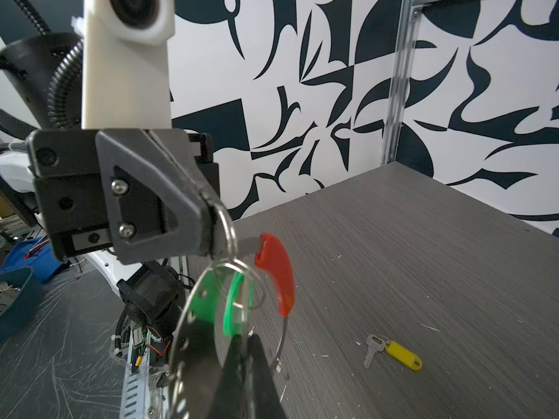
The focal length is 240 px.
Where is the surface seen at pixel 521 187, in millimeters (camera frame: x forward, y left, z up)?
(594, -514, 44)

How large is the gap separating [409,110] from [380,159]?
0.554 feet

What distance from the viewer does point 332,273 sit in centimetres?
51.0

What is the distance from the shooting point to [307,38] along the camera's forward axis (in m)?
0.603

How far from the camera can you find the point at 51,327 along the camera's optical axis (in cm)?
44.8

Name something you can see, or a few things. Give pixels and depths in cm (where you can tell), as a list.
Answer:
- green key [236,304]
- yellow key [401,355]: 38.0 cm
- curved red sleeve [276,272]

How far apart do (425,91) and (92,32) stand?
2.668 ft

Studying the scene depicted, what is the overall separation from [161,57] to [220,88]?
494mm

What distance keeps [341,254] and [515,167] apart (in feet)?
1.357

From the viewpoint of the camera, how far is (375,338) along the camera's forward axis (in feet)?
1.332

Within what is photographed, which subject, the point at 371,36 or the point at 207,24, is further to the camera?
the point at 371,36

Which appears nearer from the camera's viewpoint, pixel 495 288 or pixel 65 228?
pixel 65 228

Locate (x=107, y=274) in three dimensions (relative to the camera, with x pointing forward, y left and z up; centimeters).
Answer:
(34.0, 27.8, -9.8)

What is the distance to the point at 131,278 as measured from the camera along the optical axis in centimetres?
34.1

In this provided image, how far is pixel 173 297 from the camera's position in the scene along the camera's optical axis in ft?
1.228

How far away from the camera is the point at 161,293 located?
354 millimetres

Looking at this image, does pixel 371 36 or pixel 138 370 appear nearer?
pixel 138 370

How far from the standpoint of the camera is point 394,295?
0.463 m
